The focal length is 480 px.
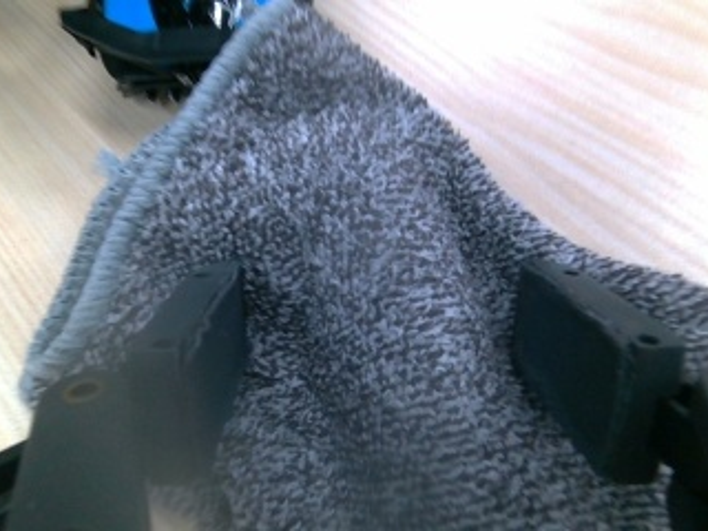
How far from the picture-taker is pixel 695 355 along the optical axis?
98 mm

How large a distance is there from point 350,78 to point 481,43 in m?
0.060

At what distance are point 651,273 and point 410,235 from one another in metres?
0.053

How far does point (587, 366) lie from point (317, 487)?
2.04 inches

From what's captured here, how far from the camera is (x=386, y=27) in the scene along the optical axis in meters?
0.170

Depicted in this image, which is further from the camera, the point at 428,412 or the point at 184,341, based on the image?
the point at 428,412

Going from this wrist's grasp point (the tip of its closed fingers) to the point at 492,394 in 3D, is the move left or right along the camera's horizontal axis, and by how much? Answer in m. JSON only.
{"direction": "right", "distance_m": 0.022}

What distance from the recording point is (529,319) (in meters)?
0.094

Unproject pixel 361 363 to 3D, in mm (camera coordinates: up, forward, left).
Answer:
(-20, 96, -1)

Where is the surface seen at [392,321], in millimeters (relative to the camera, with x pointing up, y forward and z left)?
(-12, 99, -8)

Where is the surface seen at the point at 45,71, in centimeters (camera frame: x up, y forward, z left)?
(6.7, 16.0, 10.6)

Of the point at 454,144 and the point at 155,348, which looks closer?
the point at 155,348

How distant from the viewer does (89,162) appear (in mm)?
145

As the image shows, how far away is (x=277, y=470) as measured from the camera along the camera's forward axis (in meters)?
0.089

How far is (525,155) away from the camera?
0.484 ft

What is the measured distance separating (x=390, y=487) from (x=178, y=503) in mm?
39

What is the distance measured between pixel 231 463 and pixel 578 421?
0.201ft

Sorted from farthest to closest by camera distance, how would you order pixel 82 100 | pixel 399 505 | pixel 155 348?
1. pixel 82 100
2. pixel 399 505
3. pixel 155 348

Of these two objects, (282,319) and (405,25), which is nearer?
(282,319)

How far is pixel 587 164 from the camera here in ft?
0.480

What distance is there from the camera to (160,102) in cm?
15.4

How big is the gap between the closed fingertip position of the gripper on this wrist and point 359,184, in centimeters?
2.7

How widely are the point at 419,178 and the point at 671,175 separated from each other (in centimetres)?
8.1

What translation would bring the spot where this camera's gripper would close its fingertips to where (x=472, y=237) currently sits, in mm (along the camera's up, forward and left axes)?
(13, 7, -24)

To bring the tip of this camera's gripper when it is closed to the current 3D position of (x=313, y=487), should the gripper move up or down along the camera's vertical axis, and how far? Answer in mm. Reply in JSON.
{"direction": "down", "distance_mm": 35}

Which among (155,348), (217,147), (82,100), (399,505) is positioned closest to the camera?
(155,348)

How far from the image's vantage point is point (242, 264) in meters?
0.101
